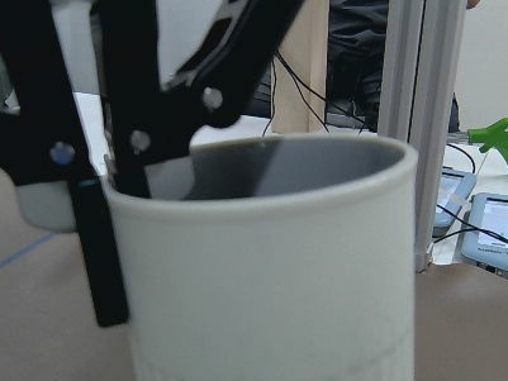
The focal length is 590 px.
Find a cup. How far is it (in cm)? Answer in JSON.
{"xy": [267, 279], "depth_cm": 13.5}
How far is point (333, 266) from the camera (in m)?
0.137
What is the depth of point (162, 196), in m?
0.161
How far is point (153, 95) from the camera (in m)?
0.148
